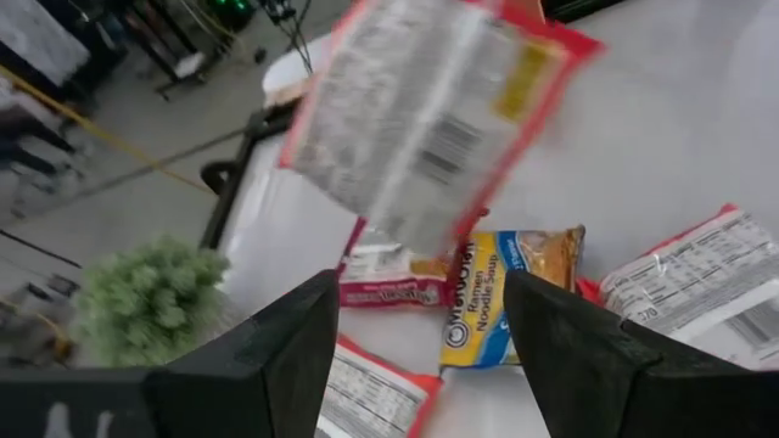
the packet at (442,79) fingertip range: 3.9 inches
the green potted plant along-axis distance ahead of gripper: 8.2 inches
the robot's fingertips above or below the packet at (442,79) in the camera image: below
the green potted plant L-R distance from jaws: left: 9.0 inches
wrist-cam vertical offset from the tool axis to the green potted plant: down: 5.2 inches
